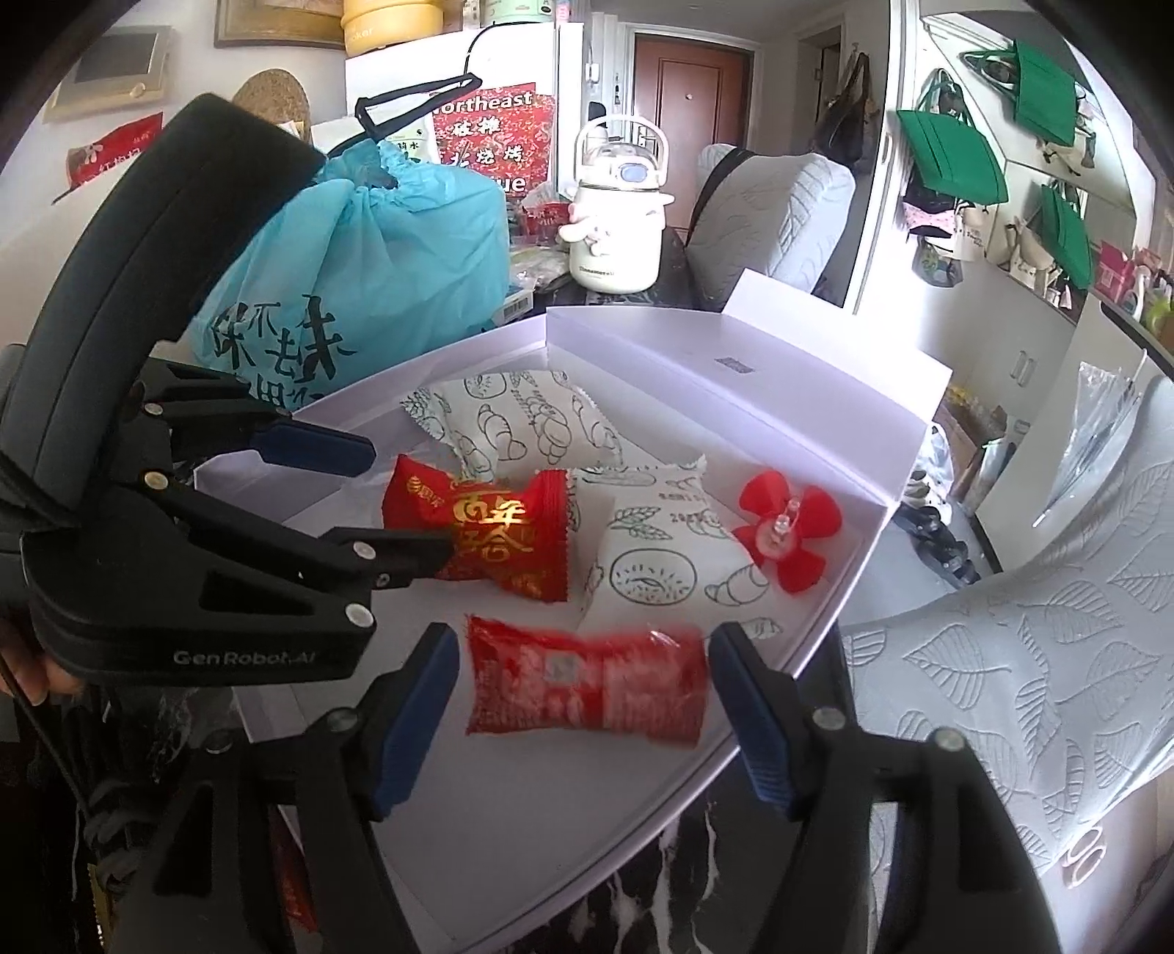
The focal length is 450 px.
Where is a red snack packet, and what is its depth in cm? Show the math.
Position in the image: (511, 538)
Edges: (384, 519), (566, 537)
Span in pixels = √((566 - 384)² + (537 - 519)²) = 183 px
Actual span ≈ 7.4 cm
Depth = focal length × actual span / span in pixels = 450 × 7.4 / 183 = 18.2 cm
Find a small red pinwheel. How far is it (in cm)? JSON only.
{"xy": [789, 521], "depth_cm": 16.9}
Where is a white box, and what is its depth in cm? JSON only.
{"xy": [511, 826], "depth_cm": 12.1}
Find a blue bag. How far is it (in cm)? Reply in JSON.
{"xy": [385, 263], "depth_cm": 18.9}
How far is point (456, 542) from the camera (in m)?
0.164
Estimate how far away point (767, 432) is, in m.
0.188
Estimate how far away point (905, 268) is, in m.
1.258
